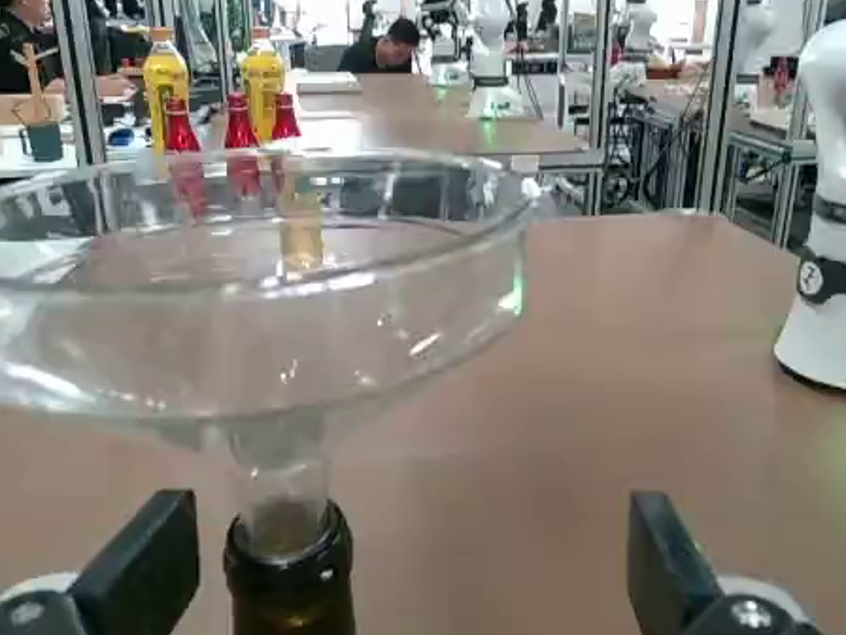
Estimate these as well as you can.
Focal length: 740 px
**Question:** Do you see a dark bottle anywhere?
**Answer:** Yes

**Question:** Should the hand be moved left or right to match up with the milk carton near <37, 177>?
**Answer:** Not in view

